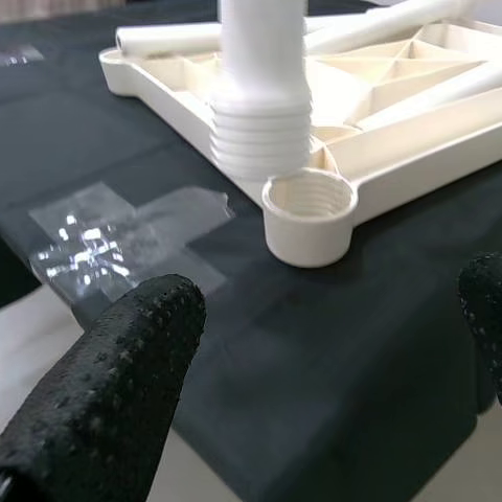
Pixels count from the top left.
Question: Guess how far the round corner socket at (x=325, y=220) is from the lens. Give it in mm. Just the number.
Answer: 228

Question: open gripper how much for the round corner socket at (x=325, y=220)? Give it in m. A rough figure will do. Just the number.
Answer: 0.05

